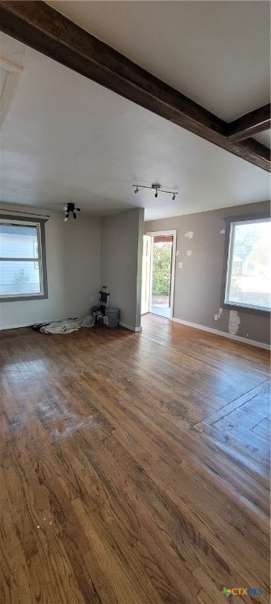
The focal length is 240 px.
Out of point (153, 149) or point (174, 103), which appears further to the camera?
point (153, 149)

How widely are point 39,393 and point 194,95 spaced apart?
9.29ft

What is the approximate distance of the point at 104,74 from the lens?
3.77ft

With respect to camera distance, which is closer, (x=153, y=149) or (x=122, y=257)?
(x=153, y=149)

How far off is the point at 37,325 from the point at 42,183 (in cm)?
277

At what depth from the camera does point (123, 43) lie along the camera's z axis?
1.11m

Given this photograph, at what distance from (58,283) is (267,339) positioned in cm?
422

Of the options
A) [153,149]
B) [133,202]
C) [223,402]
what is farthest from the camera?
[133,202]

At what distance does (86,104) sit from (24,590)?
98.6 inches

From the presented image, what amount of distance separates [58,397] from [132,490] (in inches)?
50.5

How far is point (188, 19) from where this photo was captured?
0.99 m

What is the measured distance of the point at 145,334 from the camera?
15.3 feet

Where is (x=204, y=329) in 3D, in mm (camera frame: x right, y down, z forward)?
(1442, 565, 5039)

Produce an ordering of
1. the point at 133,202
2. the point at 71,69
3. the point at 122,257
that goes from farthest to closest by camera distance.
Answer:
the point at 122,257 > the point at 133,202 > the point at 71,69

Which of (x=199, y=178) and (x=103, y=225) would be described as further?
(x=103, y=225)

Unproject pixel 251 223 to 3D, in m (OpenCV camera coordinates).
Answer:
(2.00, -1.35, 4.16)

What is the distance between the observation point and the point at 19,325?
4906 mm

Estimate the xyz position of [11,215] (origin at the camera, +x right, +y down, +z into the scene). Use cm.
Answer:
(-233, -162, 454)

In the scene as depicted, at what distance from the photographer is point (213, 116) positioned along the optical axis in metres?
1.62

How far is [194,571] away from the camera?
3.67ft

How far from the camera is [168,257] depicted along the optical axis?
894cm

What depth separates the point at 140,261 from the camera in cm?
462

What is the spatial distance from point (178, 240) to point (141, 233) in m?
1.19
